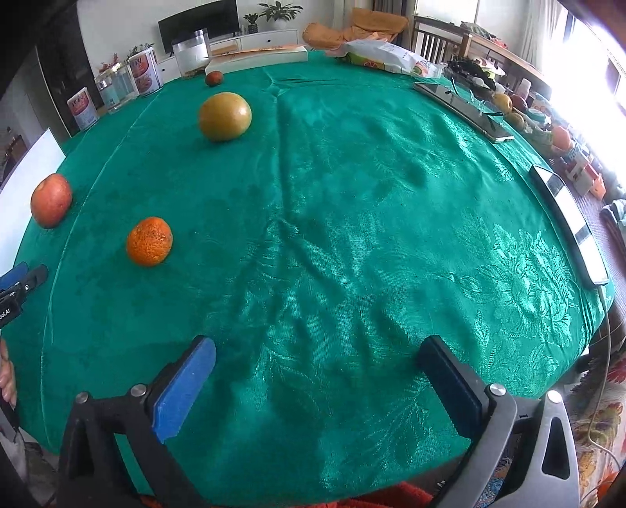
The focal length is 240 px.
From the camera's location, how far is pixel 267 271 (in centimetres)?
12.8

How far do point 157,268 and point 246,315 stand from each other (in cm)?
7.2

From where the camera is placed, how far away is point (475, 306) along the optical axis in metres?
0.116

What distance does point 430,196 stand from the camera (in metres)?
0.154

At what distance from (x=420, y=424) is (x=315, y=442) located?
50 millimetres

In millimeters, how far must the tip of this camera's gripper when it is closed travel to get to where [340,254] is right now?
46

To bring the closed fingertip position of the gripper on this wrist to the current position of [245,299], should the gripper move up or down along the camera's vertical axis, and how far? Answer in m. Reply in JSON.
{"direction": "up", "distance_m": 0.020}

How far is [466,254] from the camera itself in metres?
0.131

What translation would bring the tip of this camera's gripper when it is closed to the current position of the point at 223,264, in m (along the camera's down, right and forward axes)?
(-0.039, -0.054, 0.001)

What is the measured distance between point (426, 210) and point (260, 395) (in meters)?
0.148

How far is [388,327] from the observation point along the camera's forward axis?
11.2 cm

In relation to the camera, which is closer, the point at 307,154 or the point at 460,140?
the point at 307,154

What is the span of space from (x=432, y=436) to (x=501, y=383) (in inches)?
2.03

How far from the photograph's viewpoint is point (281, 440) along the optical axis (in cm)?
8.7

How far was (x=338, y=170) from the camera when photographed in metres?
0.165

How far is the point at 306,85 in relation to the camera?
25.9 cm

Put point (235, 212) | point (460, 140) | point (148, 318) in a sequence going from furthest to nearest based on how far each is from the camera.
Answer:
point (460, 140)
point (235, 212)
point (148, 318)

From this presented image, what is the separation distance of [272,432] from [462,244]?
0.502ft

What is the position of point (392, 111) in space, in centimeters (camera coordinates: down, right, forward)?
(-17.8, 8.6, 22.0)

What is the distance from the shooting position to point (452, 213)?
0.147 metres

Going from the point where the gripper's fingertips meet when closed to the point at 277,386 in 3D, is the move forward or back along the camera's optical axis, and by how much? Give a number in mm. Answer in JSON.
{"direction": "back", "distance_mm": 30}

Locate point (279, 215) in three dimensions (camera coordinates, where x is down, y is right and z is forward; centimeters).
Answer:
(-3.3, -2.3, 14.6)

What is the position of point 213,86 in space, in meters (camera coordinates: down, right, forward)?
(-0.304, -0.172, 0.287)

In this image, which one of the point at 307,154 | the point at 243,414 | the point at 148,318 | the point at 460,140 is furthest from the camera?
the point at 460,140

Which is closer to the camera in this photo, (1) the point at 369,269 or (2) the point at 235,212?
(1) the point at 369,269

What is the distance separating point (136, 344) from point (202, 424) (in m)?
0.061

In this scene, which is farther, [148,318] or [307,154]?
[307,154]
